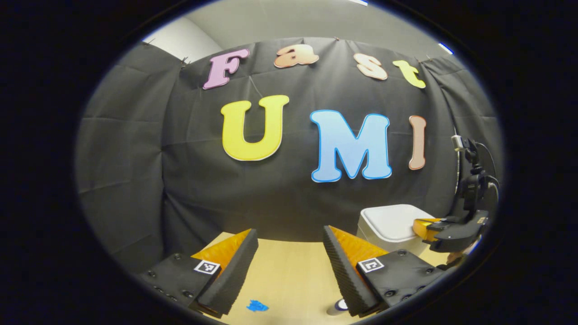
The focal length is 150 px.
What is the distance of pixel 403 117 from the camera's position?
0.55 meters

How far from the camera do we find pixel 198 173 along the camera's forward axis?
67.5cm

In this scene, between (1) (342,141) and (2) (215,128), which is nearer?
(1) (342,141)

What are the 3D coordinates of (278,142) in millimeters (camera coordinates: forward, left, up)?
(624, 45, 120)

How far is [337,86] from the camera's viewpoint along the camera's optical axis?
23.18 inches

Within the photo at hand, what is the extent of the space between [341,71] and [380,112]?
1.083 feet

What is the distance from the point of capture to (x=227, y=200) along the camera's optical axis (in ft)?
2.16

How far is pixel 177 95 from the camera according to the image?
0.70 metres

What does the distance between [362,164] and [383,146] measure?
153mm

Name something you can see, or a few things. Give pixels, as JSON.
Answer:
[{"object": "bin", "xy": [390, 223]}]

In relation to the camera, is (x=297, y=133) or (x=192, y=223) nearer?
(x=297, y=133)

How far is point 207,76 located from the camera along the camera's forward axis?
0.68 m

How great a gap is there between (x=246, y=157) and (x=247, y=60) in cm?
71.4

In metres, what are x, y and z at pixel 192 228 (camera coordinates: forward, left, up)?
(0.702, 0.625, -0.450)

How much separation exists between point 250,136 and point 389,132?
66.5cm

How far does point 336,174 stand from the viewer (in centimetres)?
58.6

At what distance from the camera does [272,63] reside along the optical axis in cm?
62.9
